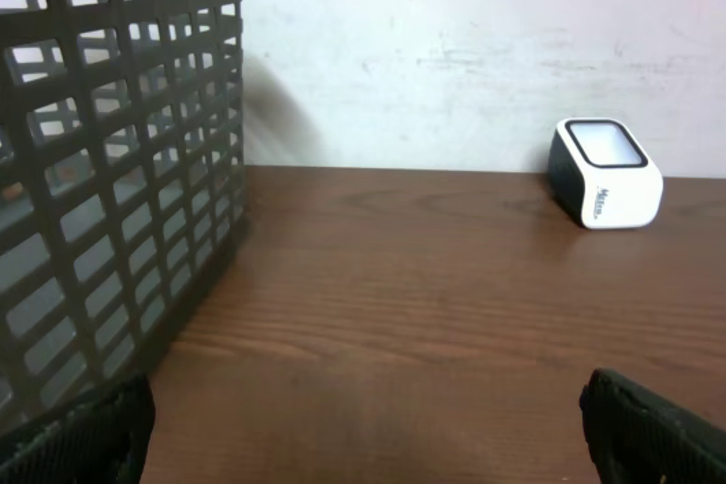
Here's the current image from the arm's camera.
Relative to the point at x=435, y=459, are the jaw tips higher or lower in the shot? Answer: higher
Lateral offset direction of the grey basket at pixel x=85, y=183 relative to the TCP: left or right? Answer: left
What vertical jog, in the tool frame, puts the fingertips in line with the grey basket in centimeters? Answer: up by 0.6 cm
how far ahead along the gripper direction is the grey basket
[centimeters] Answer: ~12.1 cm
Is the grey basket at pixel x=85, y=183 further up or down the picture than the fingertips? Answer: up
